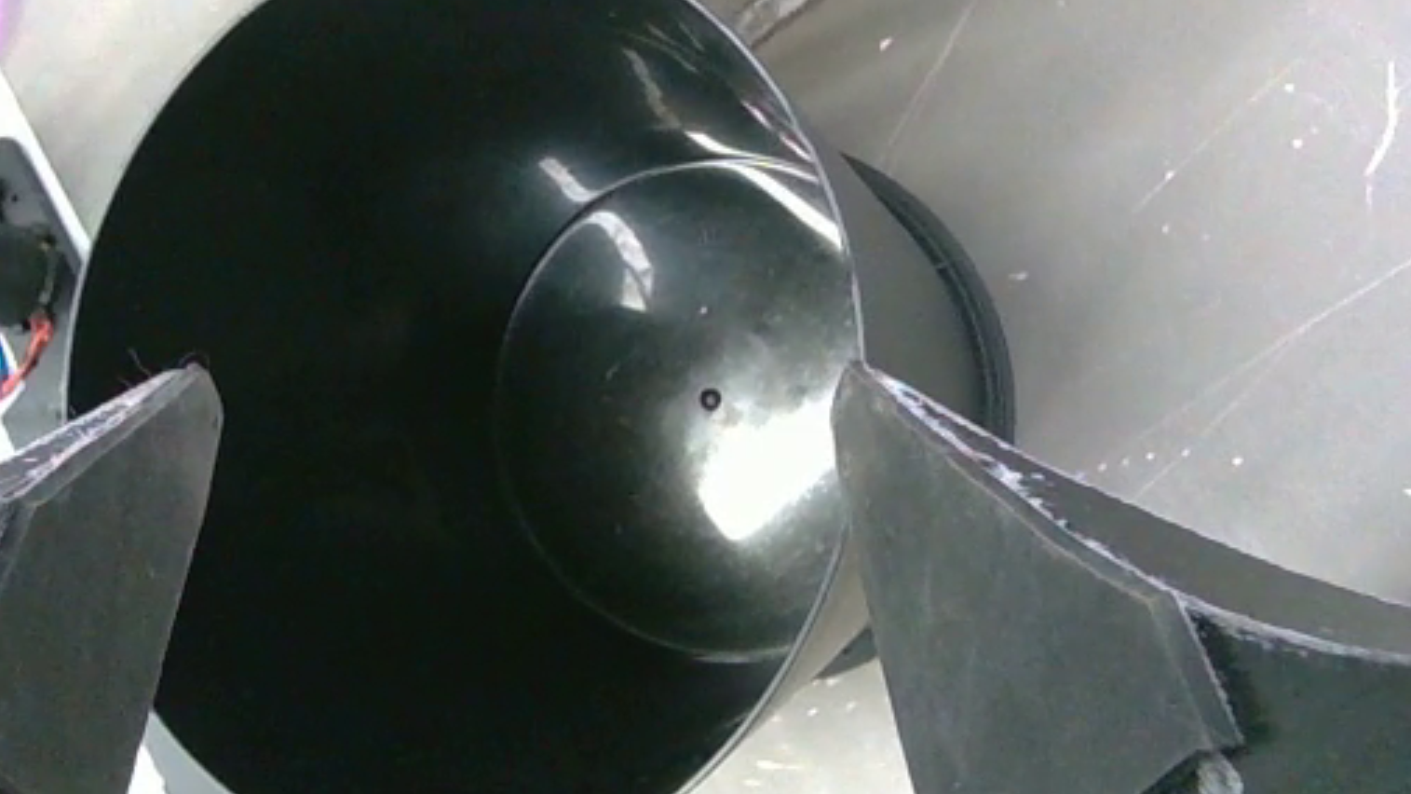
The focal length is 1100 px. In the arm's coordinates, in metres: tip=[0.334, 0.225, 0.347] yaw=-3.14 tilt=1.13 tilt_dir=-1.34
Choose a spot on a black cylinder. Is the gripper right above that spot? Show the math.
Black cylinder: at (504, 250)
Going straight down, the gripper lands at: (872, 447)
Offset right in the image ≈ -0.144 m
Offset up in the image ≈ 0.083 m
Image right, in the arm's axes = (cos(yaw), sin(yaw)) = (cos(-3.14), sin(-3.14)) = (-1.000, -0.002)
Image up, in the arm's axes = (-sin(yaw), cos(yaw)) = (0.002, -1.000)
Move = offset right · image right + offset up · image up = -0.144 · (-1.000, -0.002) + 0.083 · (0.002, -1.000) = (0.144, -0.083) m
Goal = tip + move = (0.334, 0.225) + (0.144, -0.083) = (0.478, 0.142) m
Length of the move = √(0.144² + (-0.083)²) = 0.166 m
Lined up (within 0.02 m)? 0.166 ≥ 0.02, so no
